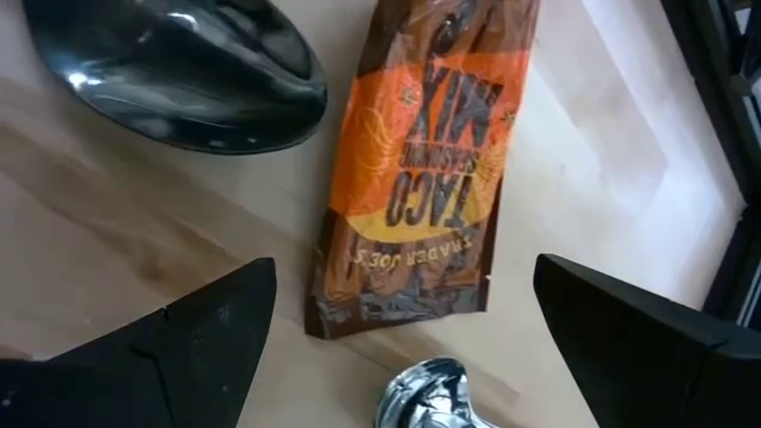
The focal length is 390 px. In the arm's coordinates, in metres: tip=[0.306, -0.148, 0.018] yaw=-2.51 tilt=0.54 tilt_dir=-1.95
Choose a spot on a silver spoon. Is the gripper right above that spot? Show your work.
Silver spoon: pixel (428, 392)
Where the gripper would land: (379, 262)
Error right in the image ≈ 0.018 m
Error up in the image ≈ -0.048 m
Image right, in the arm's axes = (cos(yaw), sin(yaw)) = (cos(-2.51), sin(-2.51)) = (-0.807, -0.590)
Image up, in the arm's axes = (-sin(yaw), cos(yaw)) = (0.590, -0.807)
Move = error right × image right + error up × image up = 0.018 × (-0.807, -0.590) + (-0.048) × (0.590, -0.807) = (-0.043, 0.028) m
Target = tip + move = (0.306, -0.148) + (-0.043, 0.028) = (0.263, -0.120) m
Distance to move = √((-0.043)² + 0.028²) = 0.051 m
Lined up (within 0.02 m)? 0.051 ≥ 0.02, so no
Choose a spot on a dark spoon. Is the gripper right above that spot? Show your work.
Dark spoon: pixel (180, 71)
Where the gripper would land: (379, 262)
Error right in the image ≈ -0.057 m
Error up in the image ≈ 0.051 m
Image right, in the arm's axes = (cos(yaw), sin(yaw)) = (cos(-2.51), sin(-2.51)) = (-0.807, -0.590)
Image up, in the arm's axes = (-sin(yaw), cos(yaw)) = (0.590, -0.807)
Move = error right × image right + error up × image up = -0.057 × (-0.807, -0.590) + 0.051 × (0.590, -0.807) = (0.076, -0.008) m
Target = tip + move = (0.306, -0.148) + (0.076, -0.008) = (0.382, -0.156) m
Distance to move = √(0.076² + (-0.008)²) = 0.076 m
Lined up (within 0.02 m)? 0.076 ≥ 0.02, so no
